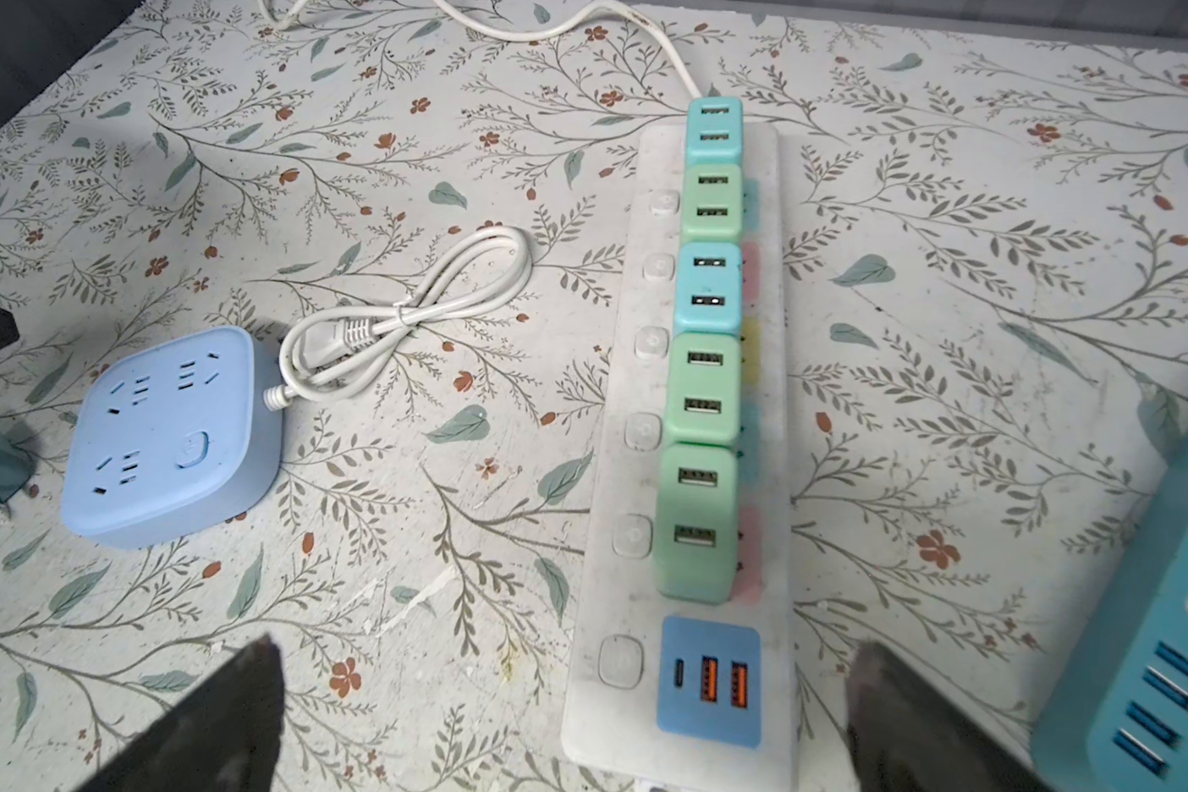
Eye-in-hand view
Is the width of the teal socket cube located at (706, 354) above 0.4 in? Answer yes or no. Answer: Yes
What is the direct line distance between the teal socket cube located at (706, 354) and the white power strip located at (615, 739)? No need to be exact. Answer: Roughly 5 in in a straight line.
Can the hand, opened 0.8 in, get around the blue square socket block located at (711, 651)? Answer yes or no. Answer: No
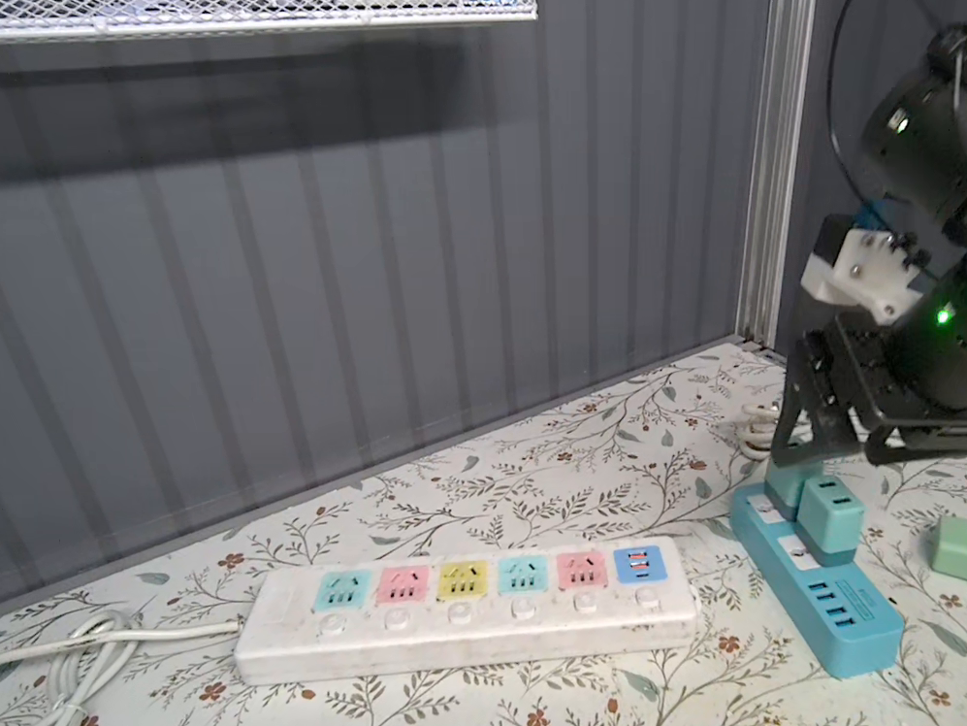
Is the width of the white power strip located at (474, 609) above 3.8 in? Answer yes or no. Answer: No
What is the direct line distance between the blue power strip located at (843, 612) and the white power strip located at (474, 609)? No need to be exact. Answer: Roughly 9 in in a straight line.
